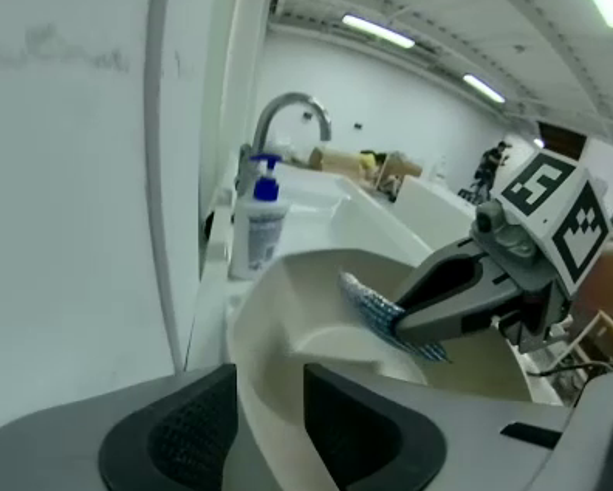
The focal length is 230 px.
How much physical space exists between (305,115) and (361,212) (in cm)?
396.4

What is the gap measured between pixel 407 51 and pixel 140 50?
16.757 ft

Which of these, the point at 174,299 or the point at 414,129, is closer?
the point at 174,299

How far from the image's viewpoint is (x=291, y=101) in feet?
1.26

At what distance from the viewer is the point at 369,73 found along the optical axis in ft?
12.67

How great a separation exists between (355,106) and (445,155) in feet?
7.88

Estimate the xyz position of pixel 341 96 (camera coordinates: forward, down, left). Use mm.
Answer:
(3973, -2723, -712)

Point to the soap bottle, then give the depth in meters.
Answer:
[262, 223], 0.280 meters

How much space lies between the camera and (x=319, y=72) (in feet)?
12.10

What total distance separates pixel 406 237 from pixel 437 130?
5341mm

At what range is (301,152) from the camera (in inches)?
164.26

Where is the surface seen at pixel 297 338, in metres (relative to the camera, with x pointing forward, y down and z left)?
(0.275, 0.114, 0.008)

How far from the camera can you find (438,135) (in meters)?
4.67

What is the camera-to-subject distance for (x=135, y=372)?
0.08m

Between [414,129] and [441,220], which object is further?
[414,129]

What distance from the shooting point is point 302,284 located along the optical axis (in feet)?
0.96

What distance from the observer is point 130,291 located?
0.07 meters

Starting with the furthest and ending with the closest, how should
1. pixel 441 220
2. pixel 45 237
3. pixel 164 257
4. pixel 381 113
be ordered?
pixel 381 113
pixel 441 220
pixel 164 257
pixel 45 237
